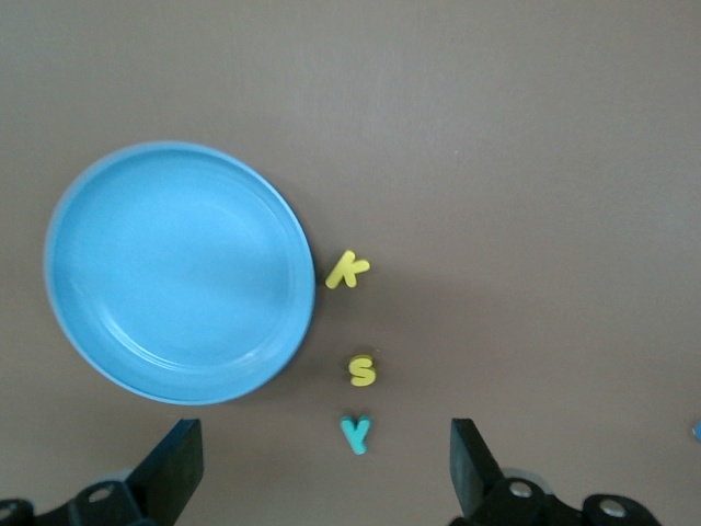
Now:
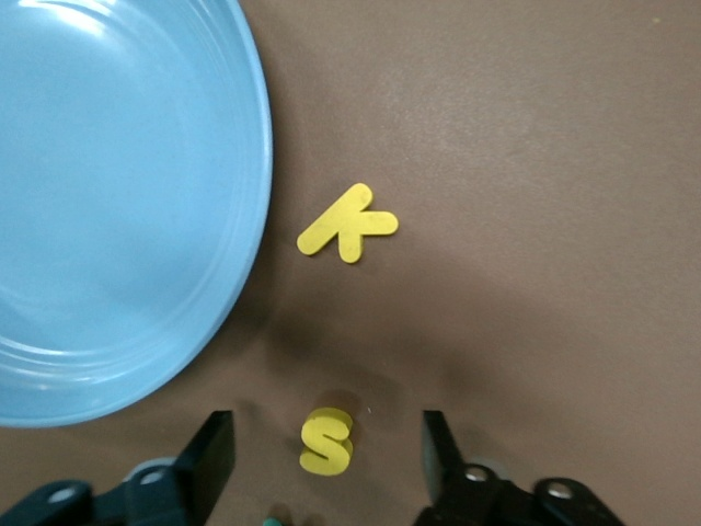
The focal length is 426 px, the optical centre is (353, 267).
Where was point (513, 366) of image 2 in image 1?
[437, 312]
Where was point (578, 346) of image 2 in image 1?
[463, 296]
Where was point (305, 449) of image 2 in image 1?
[352, 376]
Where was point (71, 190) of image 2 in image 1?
[207, 286]
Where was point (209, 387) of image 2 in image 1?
[299, 361]
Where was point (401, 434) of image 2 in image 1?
[395, 357]
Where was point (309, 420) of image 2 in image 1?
[351, 362]
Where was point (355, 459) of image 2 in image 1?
[378, 374]
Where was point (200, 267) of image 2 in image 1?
[283, 306]
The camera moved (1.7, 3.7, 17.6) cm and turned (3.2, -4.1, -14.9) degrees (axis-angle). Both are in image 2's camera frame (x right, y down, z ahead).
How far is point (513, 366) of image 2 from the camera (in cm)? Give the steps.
Same point in image 1: (437, 312)
Lens distortion: small
With the camera's turn undone = (437, 312) rotated by (-3.2, 4.1, 14.9) degrees = (452, 362)
Disparity in x = 452 − 513 = -61 px
Pixels from centre = 452 − 353 = 99 px
Depth = (focal length × move right − pixels from centre × move ahead) ÷ disparity = (426 × 1.7 − 99 × 17.6) ÷ (-61) = (724.2 − 1742.4) ÷ (-61) = -1018.2 ÷ (-61) = 16.7 cm
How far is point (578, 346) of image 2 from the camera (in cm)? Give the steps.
Same point in image 1: (463, 296)
Lens distortion: small
With the camera's turn undone = (463, 296) rotated by (-3.2, 4.1, 14.9) degrees = (482, 353)
Disparity in x = 482 − 578 = -96 px
Pixels from centre = 482 − 353 = 129 px
Depth = (focal length × move right − pixels from centre × move ahead) ÷ disparity = (426 × 1.7 − 129 × 17.6) ÷ (-96) = (724.2 − 2270.4) ÷ (-96) = -1546.2 ÷ (-96) = 16.1 cm
